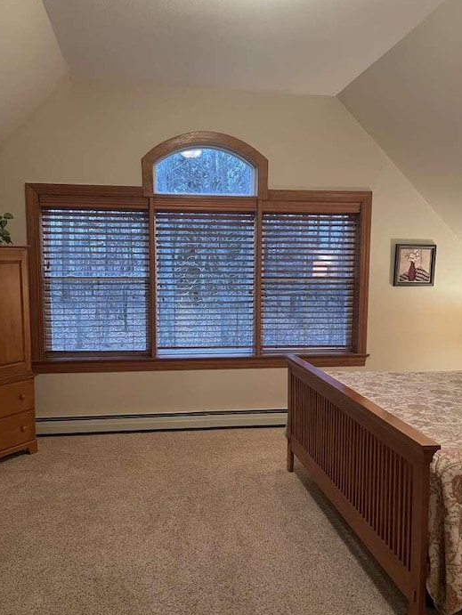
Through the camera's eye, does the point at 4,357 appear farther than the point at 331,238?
No

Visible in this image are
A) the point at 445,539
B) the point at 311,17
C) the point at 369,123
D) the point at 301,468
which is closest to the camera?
the point at 445,539

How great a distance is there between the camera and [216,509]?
302 centimetres

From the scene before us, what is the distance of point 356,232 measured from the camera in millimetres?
4654

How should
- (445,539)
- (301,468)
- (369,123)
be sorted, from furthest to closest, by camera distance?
1. (369,123)
2. (301,468)
3. (445,539)

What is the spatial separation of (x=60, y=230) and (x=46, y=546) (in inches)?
99.6

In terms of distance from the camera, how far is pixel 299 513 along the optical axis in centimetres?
298

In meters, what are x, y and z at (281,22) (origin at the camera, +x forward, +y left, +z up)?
(2.99, -0.29, 1.61)

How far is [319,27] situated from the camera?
3.05 m

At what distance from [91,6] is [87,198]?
1658 mm

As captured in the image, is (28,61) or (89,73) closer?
(28,61)

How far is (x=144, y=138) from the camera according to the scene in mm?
4260

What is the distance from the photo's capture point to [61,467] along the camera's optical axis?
3637 millimetres

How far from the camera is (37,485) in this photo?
11.0ft

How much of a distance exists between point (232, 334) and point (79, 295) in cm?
135

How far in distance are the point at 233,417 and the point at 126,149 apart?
2.43 metres

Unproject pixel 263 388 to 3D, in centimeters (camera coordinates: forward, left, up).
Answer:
(461, -28, -72)

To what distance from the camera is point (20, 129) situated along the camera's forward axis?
4.10 m

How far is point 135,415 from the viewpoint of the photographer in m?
4.44

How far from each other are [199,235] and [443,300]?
2295mm

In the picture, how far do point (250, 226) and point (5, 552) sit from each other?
304 cm

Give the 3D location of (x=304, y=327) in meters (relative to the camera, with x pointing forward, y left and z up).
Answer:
(4.71, -0.67, -0.19)

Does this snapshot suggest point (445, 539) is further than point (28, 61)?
No
